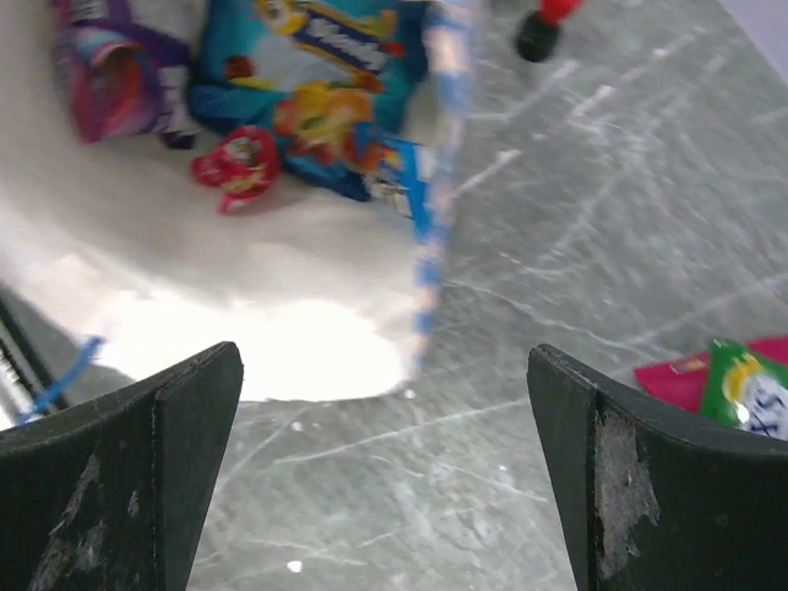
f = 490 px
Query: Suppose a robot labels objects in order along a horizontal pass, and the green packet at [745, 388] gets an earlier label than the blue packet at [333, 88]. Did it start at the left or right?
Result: Right.
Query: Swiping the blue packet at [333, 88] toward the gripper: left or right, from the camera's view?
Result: Right.
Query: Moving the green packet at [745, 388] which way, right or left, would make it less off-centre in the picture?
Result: Left.
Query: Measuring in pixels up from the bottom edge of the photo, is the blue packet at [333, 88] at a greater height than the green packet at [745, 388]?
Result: Yes.
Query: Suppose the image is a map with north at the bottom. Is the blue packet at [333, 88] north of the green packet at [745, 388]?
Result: No.
